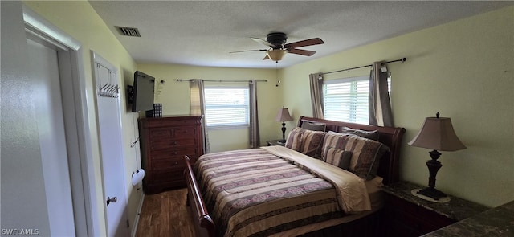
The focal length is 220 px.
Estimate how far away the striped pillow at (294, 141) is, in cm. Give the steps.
Edges: (294, 131), (292, 149)
True size ≈ 30.6 cm
Size in pixels = sqrt((294 - 292)^2 + (149 - 131)^2) = 18 px
Distance from the camera = focal length * true size / size in pixels = 220 * 30.6 / 18 = 374.0 cm
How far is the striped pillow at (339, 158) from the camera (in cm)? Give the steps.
Edges: (323, 155), (350, 161)
True size ≈ 33.9 cm
Size in pixels = sqrt((350 - 323)^2 + (161 - 155)^2) = 28 px
Distance from the camera = focal length * true size / size in pixels = 220 * 33.9 / 28 = 266.4 cm
